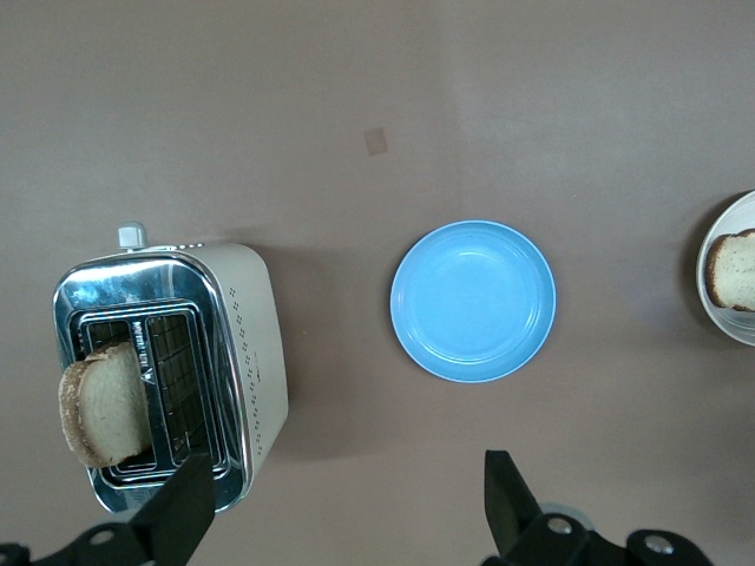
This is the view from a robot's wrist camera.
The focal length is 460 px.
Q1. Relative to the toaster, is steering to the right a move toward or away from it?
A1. away from

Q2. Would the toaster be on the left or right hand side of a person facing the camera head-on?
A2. right

